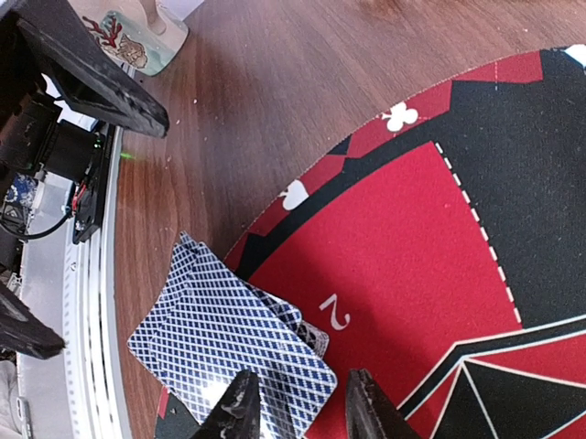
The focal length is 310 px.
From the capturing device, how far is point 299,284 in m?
0.129

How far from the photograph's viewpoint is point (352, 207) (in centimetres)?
12.6

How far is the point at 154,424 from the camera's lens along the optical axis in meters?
0.159

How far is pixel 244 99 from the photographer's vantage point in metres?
0.193

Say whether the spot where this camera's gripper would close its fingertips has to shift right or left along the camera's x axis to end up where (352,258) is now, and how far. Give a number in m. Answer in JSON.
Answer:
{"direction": "right", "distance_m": 0.020}

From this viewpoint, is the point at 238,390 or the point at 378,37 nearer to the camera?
the point at 238,390

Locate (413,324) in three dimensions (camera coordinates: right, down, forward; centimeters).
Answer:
(4.1, 3.8, 10.0)

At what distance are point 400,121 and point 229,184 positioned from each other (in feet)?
0.329

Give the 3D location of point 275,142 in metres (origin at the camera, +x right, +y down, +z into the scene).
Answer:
(-0.012, -0.040, 0.165)

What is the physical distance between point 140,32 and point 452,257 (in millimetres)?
326

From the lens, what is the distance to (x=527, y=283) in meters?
0.082

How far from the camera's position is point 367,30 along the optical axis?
15.3cm

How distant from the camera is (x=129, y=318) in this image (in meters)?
0.200

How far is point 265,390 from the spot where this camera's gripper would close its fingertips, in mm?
17

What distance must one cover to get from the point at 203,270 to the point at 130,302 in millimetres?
117

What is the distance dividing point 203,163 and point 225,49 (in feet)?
0.365

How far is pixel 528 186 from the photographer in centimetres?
8.9

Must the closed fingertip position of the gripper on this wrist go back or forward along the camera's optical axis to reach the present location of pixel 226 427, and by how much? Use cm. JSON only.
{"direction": "back", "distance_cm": 3.1}

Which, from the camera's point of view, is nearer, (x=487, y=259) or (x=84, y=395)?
(x=487, y=259)

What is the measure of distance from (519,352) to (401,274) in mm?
52

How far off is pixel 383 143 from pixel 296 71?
82mm

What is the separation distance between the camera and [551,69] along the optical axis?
0.295 feet

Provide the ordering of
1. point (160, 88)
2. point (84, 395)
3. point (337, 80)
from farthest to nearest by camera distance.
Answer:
point (160, 88) → point (84, 395) → point (337, 80)

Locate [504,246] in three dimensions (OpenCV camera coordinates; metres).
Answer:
(0.070, 0.010, 0.090)

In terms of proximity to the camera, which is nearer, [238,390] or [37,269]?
[238,390]

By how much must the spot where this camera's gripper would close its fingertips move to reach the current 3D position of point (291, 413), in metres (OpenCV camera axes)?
(-0.004, 0.015, 0.003)

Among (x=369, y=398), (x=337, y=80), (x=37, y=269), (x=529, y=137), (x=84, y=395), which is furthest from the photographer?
(x=37, y=269)
